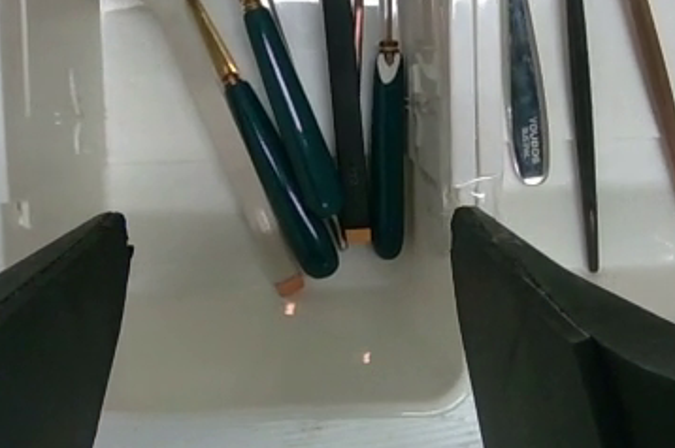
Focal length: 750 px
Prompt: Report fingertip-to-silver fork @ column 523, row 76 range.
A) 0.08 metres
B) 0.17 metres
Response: B)

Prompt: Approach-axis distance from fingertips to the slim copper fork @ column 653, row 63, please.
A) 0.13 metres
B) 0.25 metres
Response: A)

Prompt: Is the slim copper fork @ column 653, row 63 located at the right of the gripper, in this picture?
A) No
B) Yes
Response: B)

